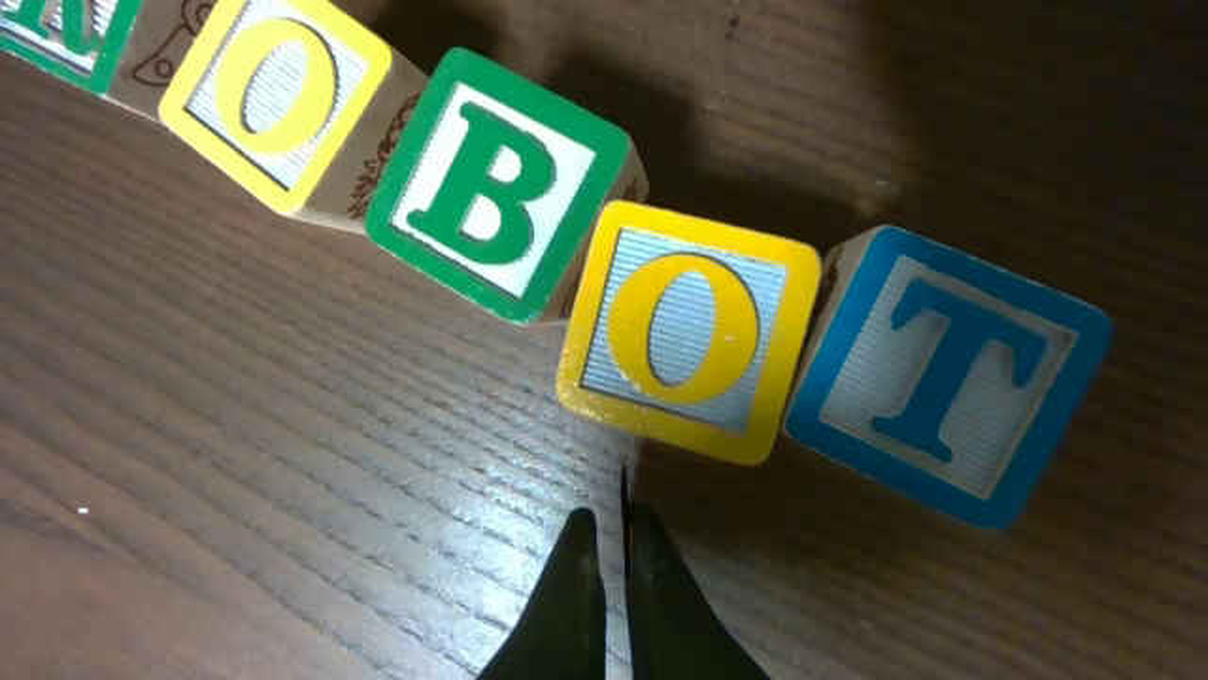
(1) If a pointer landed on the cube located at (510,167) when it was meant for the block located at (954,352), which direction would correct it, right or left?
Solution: right
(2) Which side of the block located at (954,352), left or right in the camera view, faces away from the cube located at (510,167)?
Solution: right
